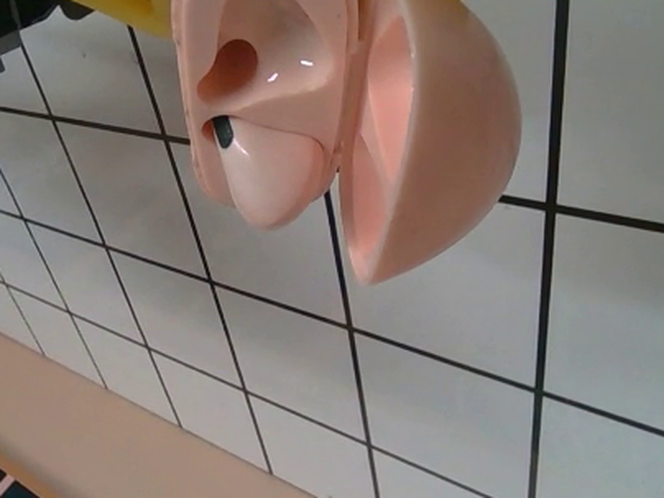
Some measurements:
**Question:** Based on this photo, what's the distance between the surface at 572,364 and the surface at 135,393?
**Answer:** 41.5 cm

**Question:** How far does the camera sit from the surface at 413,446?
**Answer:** 38.3 cm

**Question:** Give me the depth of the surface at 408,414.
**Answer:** 36.8 cm

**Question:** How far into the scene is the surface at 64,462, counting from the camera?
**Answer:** 55.3 cm

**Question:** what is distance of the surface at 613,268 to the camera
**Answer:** 24.3 cm

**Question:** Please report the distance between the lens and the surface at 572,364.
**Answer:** 28.1 cm

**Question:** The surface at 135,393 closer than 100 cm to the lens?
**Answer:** Yes

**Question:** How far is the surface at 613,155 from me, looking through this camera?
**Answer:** 21.8 cm

